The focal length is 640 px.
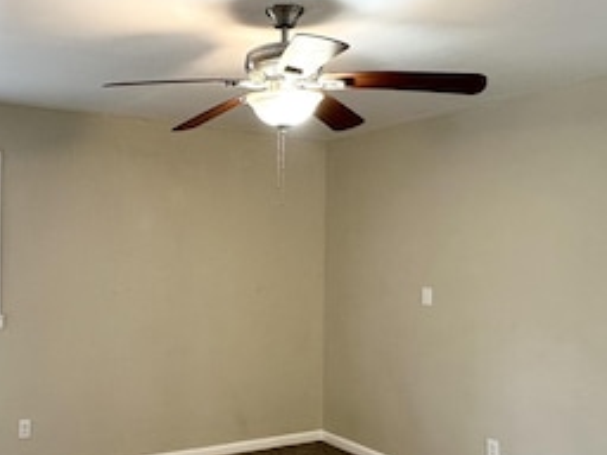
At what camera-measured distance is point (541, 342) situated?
3868 mm

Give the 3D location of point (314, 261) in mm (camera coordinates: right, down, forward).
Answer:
(27, 287, 5217)

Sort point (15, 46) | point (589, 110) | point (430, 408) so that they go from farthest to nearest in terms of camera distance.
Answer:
point (430, 408)
point (589, 110)
point (15, 46)

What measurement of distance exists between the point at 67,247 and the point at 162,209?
75 centimetres

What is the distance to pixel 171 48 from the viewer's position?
2852mm

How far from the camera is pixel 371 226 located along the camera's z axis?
16.1 feet

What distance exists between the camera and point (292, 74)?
7.70ft

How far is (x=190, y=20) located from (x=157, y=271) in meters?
2.25

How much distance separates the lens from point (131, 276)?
4.25 m

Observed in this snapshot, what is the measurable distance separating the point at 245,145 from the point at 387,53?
6.17 ft

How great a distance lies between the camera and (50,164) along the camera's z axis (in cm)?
390

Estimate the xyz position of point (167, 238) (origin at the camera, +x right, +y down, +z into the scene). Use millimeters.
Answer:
(-999, 81, 4427)

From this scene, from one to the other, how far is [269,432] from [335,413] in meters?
0.56

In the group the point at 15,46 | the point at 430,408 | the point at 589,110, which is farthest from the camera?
the point at 430,408

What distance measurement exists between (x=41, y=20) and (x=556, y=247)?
2905 mm

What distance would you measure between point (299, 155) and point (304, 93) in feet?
9.05

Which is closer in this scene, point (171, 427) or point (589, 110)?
point (589, 110)

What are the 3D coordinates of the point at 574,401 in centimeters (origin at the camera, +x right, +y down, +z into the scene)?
(137, 94, 371)

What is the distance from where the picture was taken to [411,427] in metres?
4.55

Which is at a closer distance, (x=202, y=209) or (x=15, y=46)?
(x=15, y=46)

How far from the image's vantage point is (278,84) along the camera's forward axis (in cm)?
238

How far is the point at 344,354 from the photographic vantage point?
16.6 feet
